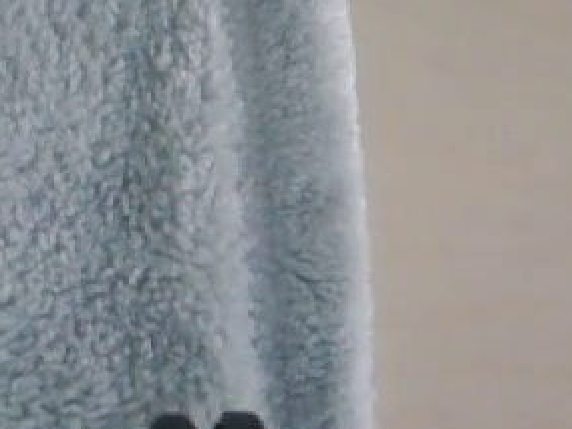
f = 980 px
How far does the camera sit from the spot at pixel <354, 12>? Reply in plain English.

The depth of the spot at pixel <354, 12> is 6.6 inches.

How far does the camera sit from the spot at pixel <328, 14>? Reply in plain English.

The depth of the spot at pixel <328, 14> is 6.6 inches.

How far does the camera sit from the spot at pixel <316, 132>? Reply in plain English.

The depth of the spot at pixel <316, 132> is 6.5 inches.

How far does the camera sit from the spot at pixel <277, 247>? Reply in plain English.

The depth of the spot at pixel <277, 247> is 6.4 inches.

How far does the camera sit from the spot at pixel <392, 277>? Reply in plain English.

The depth of the spot at pixel <392, 277> is 6.6 inches.

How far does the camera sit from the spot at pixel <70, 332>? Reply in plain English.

The depth of the spot at pixel <70, 332> is 6.1 inches.

